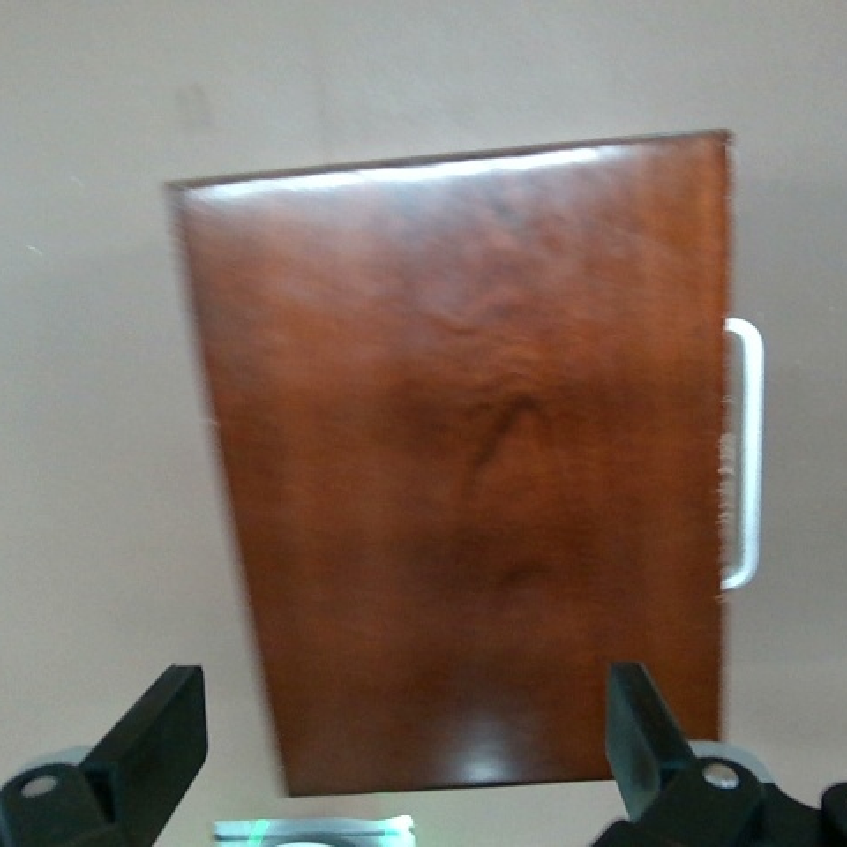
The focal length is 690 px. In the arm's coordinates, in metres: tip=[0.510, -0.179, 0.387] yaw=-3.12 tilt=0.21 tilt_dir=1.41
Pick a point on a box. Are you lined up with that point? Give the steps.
Box: pixel (464, 459)
Where the gripper would land: (445, 449)
Gap right in the image ≈ 0.010 m
Gap up in the image ≈ -0.005 m
Image right, in the arm's axes = (cos(yaw), sin(yaw)) = (cos(-3.12), sin(-3.12)) = (-1.000, -0.022)
Image up, in the arm's axes = (-sin(yaw), cos(yaw)) = (0.022, -1.000)
Move = gap right × image right + gap up × image up = 0.010 × (-1.000, -0.022) + (-0.005) × (0.022, -1.000) = (-0.010, 0.005) m
Target = tip + move = (0.510, -0.179) + (-0.010, 0.005) = (0.500, -0.174) m
Distance to move = √((-0.010)² + 0.005²) = 0.011 m
Lined up (within 0.02 m)? 0.011 < 0.02, so yes
